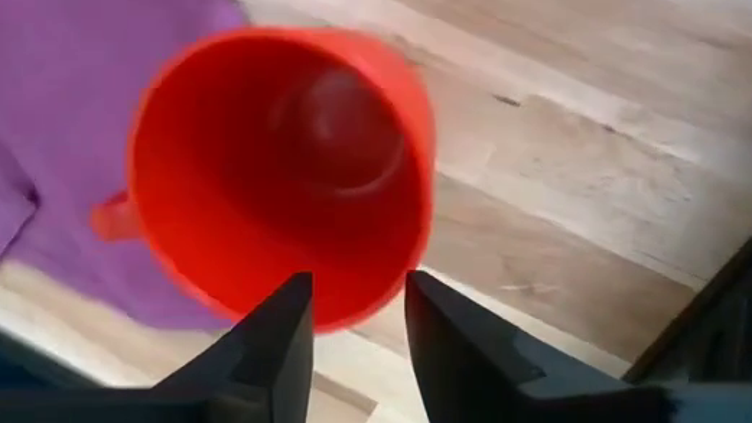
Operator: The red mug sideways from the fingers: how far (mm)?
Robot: 28 mm left.
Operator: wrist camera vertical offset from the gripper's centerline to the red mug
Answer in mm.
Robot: 6 mm up.
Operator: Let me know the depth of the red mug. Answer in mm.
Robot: 199 mm.
